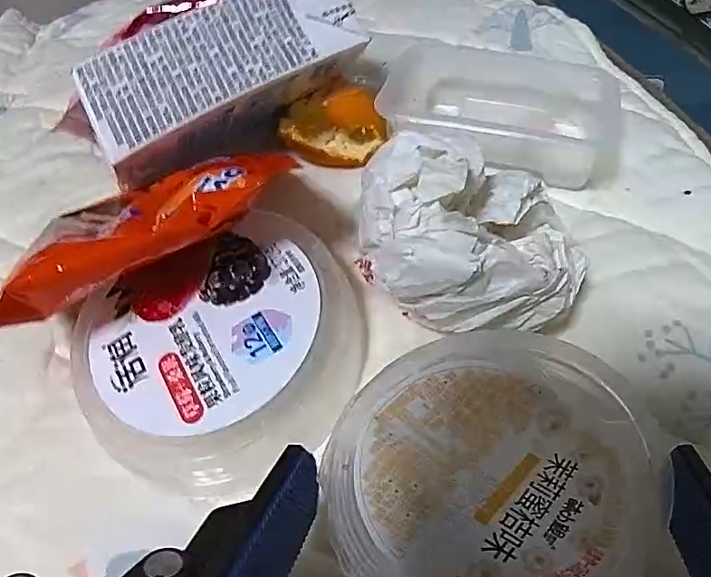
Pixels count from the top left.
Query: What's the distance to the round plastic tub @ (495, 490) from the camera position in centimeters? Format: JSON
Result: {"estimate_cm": 10.0}
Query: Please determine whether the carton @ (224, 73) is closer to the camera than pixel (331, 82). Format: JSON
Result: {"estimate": true}
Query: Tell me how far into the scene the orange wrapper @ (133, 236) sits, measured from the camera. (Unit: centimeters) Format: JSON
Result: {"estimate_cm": 14.9}
